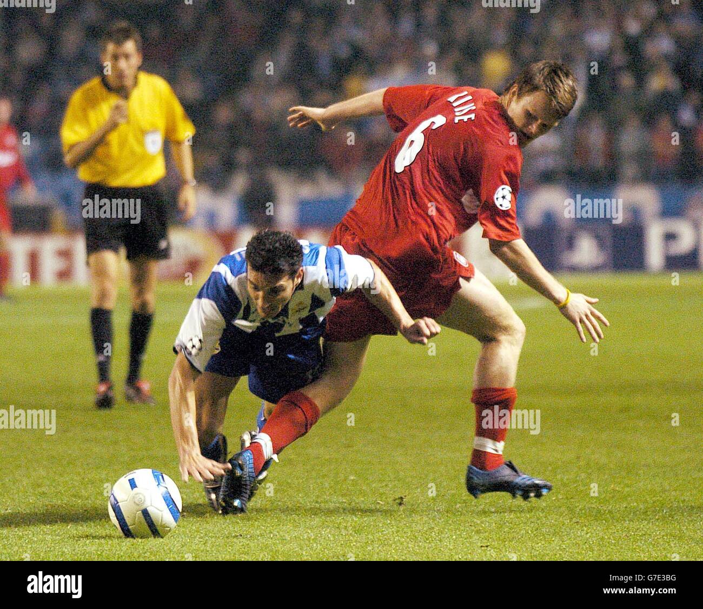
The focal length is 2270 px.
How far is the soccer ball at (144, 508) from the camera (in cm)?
737.1
